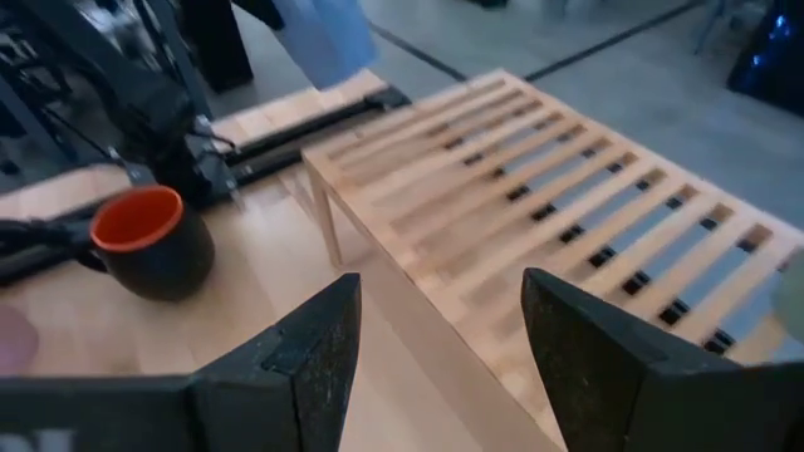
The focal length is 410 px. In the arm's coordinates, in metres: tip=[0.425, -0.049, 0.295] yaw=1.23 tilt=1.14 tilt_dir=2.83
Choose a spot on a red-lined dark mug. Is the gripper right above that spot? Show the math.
Red-lined dark mug: at (152, 239)
Where the gripper would land: (440, 451)
Offset right in the image ≈ -0.264 m
Offset up in the image ≈ 0.203 m
Image right, in the arm's axes = (cos(yaw), sin(yaw)) = (cos(1.23), sin(1.23)) = (0.334, 0.942)
Image up, in the arm's axes = (-sin(yaw), cos(yaw)) = (-0.942, 0.334)
Move = offset right × image right + offset up × image up = -0.264 × (0.334, 0.942) + 0.203 × (-0.942, 0.334) = (-0.279, -0.181) m
Goal = tip + move = (0.425, -0.049) + (-0.279, -0.181) = (0.146, -0.230) m
Distance to move = √((-0.279)² + (-0.181)²) = 0.333 m
Lined up (within 0.02 m)? 0.333 ≥ 0.02, so no
